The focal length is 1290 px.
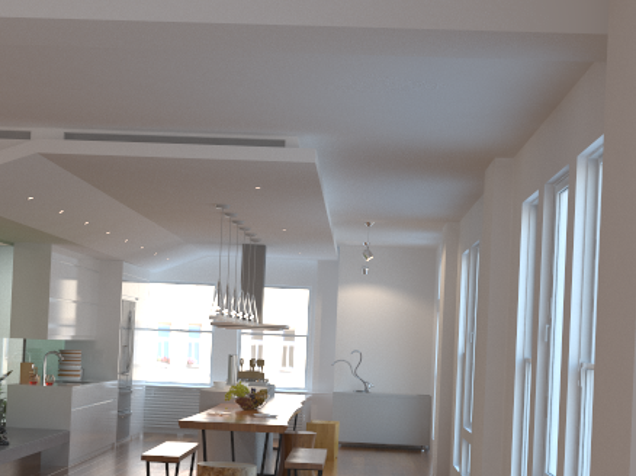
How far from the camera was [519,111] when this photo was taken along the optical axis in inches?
284

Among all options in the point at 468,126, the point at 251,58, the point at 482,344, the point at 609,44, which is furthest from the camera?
the point at 482,344

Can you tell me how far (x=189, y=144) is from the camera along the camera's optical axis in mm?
8290

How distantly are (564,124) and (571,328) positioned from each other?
3.79 ft

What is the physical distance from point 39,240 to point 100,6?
25.5ft

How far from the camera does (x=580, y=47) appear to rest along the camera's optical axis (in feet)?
17.5

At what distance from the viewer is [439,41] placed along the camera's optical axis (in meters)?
5.31

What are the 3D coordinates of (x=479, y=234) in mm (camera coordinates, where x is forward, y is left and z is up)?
(11202, -1395, 26)

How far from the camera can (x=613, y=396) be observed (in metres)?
4.46

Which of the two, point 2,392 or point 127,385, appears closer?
point 2,392

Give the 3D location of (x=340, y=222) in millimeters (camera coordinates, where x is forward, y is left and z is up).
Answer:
(14239, -245, 163)

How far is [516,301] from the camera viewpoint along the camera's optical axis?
8.38 metres

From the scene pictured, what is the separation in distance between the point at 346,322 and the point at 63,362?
14.3ft

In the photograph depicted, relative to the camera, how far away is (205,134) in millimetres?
8425

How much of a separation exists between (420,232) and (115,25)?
10.1 m

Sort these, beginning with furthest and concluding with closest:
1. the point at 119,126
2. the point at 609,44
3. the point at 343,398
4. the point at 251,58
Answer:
the point at 343,398
the point at 119,126
the point at 251,58
the point at 609,44

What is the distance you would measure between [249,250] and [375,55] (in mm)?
9661

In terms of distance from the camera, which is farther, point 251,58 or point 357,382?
point 357,382

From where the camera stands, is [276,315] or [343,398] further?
[276,315]

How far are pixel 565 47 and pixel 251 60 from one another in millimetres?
1566

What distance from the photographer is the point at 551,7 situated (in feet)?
16.8

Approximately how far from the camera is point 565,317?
20.9 ft

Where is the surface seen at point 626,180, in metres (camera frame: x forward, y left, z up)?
(4.45, -1.05, 0.19)
